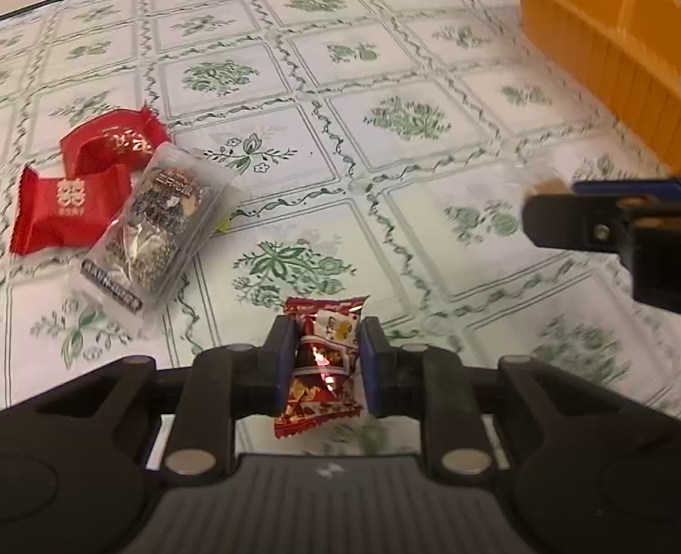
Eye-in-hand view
Depth reading at pixel (468, 431), in cm? Just the number.
7.3
depth of pixel (622, 320)
[cm] Just the number.
20.2
What is the distance between pixel (468, 431) and pixel (379, 196), measured point to point, in cm? Just the number.
18.3
Checking: how far is pixel (415, 104) from pixel (427, 327), in cm? Just the number.
15.9
From this vantage point, how far off is pixel (415, 104), in cm? Just the number.
28.9
Determine whether pixel (673, 498) or pixel (66, 248) is closer to the camera.
pixel (673, 498)
Checking: how far is pixel (427, 327) from my camera right now, in cm? Just the number.
20.1
